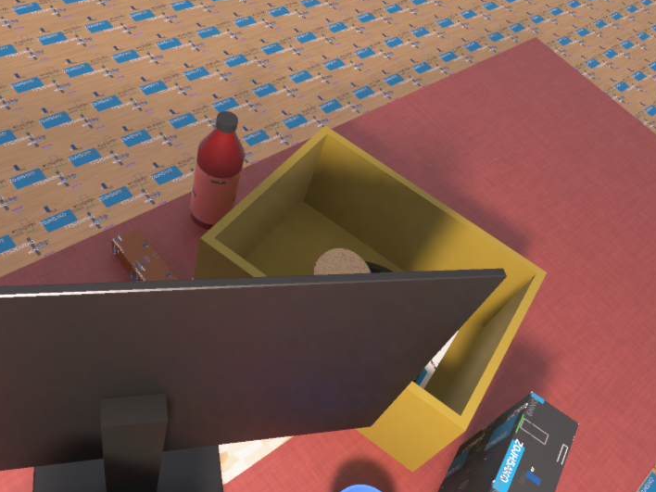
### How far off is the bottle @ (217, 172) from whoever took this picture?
approx. 905 millimetres

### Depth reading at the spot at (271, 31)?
approx. 2427 millimetres

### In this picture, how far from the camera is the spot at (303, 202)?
approx. 1096 millimetres

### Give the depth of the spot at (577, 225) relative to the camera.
approx. 1251 millimetres

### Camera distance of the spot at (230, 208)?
approx. 995 millimetres

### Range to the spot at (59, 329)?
approx. 430 millimetres

